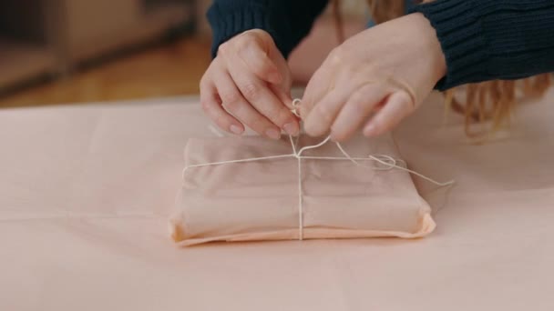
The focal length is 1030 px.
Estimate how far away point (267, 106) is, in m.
1.048
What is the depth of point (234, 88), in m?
1.064
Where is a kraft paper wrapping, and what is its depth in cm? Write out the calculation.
Position in the image: (277, 193)
Endpoints: (180, 191), (428, 205)
Apparent size = sqrt((428 - 180)**2 + (205 - 191)**2) = 248 px
Real size ~ 23.5 cm
Depth = focal length * real size / apparent size = 1030 * 23.5 / 248 = 97.6 cm
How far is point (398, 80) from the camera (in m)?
0.965
